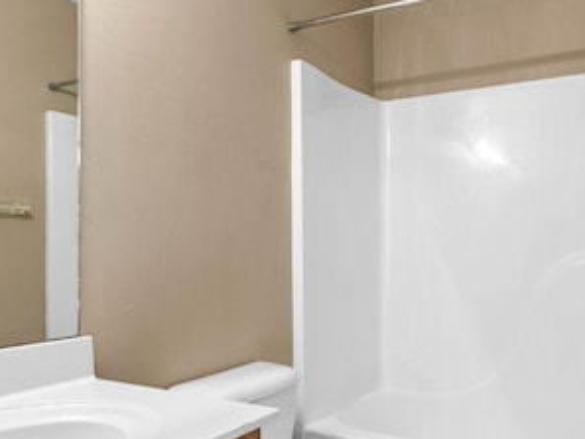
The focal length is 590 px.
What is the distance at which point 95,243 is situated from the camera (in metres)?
1.44

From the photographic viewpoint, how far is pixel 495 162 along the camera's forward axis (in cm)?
260

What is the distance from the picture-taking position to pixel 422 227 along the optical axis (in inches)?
108

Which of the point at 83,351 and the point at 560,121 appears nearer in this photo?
the point at 83,351

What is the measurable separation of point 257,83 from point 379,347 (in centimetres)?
139

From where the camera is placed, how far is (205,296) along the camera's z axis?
1790mm

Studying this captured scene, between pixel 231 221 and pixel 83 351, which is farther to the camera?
pixel 231 221

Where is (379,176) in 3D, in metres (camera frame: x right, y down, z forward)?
(0.42, -0.20, 2.85)

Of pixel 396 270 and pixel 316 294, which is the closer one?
pixel 316 294

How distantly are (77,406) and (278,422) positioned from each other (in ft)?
2.53

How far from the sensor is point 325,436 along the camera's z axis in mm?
2075

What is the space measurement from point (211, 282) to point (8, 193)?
0.68 m

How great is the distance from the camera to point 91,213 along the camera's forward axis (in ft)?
4.71

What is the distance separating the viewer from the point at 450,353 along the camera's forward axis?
2.64 meters

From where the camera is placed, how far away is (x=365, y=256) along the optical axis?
8.89ft

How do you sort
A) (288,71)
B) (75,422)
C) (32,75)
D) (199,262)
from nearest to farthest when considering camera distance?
(75,422) → (32,75) → (199,262) → (288,71)

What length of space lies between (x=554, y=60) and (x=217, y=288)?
174cm

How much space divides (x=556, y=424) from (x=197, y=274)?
1.64 m

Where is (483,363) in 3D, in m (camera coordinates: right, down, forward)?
(0.84, 0.63, 2.56)

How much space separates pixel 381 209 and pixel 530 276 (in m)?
0.75

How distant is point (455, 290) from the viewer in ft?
8.71

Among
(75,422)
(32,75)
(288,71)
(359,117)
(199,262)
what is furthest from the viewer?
(359,117)

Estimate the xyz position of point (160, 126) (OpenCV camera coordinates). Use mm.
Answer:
(-358, -249, 1643)
